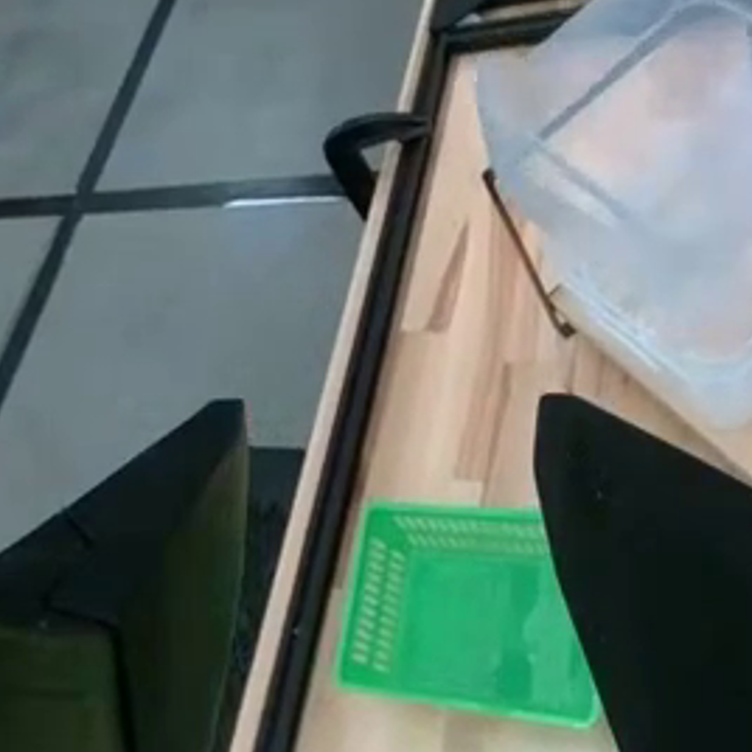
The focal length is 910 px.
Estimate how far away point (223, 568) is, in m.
0.090
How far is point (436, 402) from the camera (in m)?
0.670
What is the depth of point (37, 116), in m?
2.822
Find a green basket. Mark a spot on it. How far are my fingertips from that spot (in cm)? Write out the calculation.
Where the fingertips would meet: at (390, 440), depth ≈ 11.0 cm
Green basket: at (455, 638), depth ≈ 56.8 cm
Ahead = object depth − fingertip depth = 56.8 − 11.0 = 45.8 cm
Right of the fingertips ≈ 8.4 cm
Down from the fingertips ≈ 20.4 cm
Total distance = √(ahead² + right² + down²) = √(45.8² + 8.4² + 20.4²) = 50.8 cm
